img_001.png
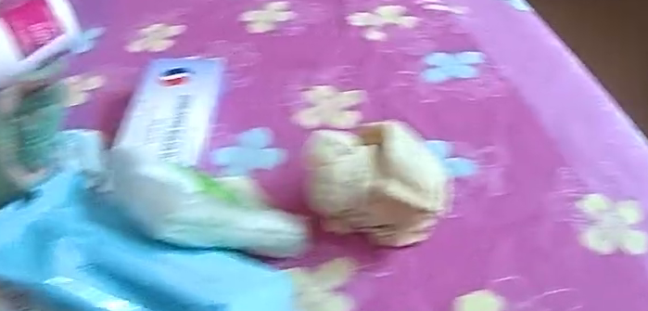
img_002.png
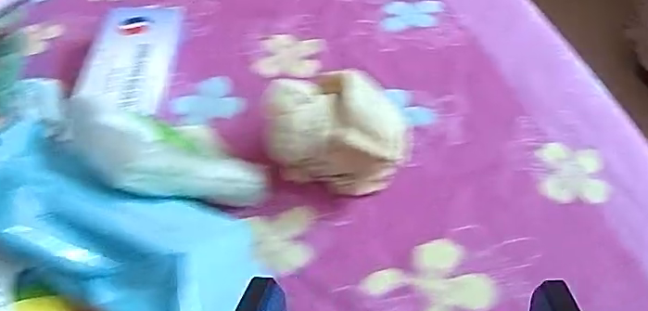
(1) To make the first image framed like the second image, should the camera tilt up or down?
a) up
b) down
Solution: b
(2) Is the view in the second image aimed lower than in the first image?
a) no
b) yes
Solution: b
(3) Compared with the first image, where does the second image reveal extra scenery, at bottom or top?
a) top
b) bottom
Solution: b
